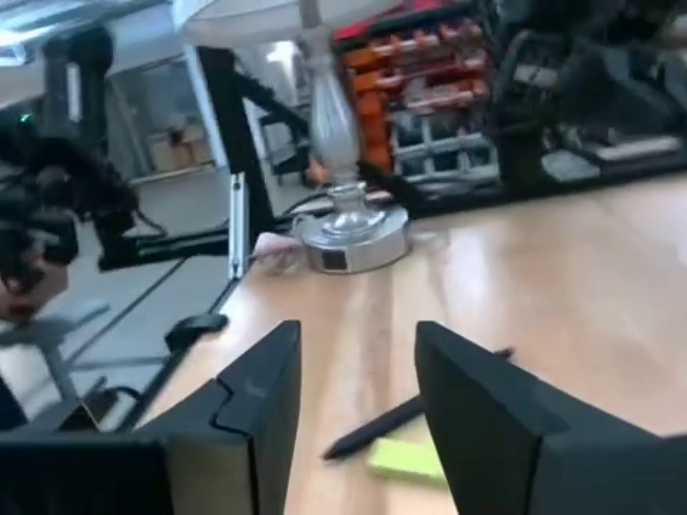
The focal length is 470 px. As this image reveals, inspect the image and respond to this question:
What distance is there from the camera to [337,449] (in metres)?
0.265

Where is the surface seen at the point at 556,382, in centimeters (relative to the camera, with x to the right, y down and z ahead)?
(13.1, 7.8, 29.5)

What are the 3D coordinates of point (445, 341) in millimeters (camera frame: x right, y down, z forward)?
(20, 17, 94)

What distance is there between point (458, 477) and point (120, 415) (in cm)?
31.8

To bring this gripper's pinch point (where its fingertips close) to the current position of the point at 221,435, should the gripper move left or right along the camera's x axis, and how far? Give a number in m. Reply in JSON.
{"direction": "left", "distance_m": 0.018}

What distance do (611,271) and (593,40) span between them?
0.617 feet

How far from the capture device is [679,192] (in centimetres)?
55.0

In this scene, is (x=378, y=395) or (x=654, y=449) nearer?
(x=654, y=449)

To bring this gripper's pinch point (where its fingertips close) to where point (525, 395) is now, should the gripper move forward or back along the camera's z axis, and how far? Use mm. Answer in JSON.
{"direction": "back", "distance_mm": 39}

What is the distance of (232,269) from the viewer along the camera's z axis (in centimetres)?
60.1

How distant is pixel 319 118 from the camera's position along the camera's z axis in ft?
1.675

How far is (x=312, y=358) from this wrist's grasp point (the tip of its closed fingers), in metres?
0.273

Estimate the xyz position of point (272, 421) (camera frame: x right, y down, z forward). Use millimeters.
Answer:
(-11, 25, 70)

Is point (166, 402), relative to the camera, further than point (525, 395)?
Yes

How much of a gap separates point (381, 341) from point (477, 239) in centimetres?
22.1

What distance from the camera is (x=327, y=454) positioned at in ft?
0.869

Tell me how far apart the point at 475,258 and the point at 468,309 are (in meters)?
0.111

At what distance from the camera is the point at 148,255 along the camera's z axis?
0.710 meters

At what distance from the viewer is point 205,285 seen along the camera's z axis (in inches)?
23.28

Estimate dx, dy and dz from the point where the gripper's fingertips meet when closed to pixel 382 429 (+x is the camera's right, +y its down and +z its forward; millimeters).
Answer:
(20, 83, 167)

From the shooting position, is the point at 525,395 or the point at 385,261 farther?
the point at 385,261

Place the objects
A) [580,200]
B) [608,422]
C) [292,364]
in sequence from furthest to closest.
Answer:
[580,200] > [292,364] > [608,422]

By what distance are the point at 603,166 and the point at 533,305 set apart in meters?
0.341

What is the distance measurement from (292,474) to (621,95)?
1.119ft

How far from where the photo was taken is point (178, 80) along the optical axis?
3950mm

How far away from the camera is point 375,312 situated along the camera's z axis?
426mm

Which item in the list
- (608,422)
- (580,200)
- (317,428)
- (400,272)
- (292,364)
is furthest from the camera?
(580,200)
